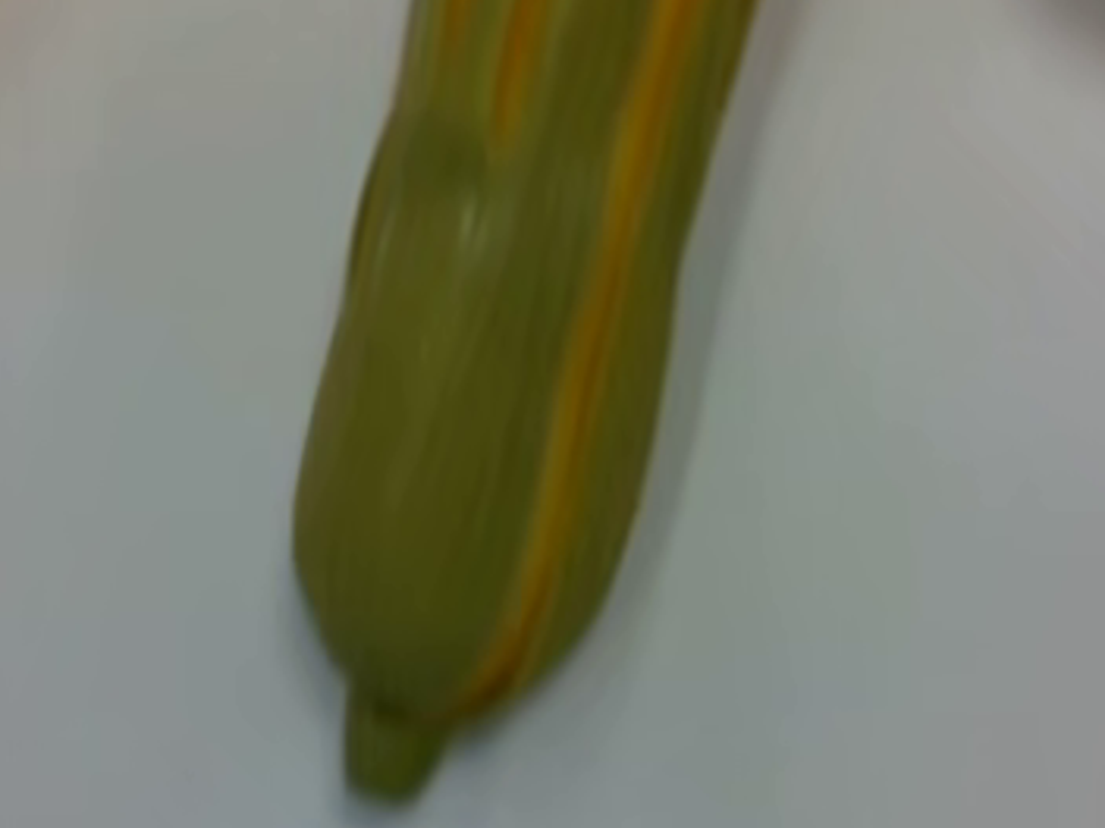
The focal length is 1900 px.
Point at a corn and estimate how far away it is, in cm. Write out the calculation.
Location: (522, 308)
Opposite edges: (369, 178), (682, 271)
Size in pixels = sqrt((682 - 369)^2 + (271 - 178)^2) = 327 px
Real size: about 4.4 cm
Depth = focal length * real size / size in pixels = 1900 * 4.4 / 327 = 25.6 cm
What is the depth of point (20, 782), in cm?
30.8
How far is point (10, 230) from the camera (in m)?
0.31
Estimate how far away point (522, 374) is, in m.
0.24
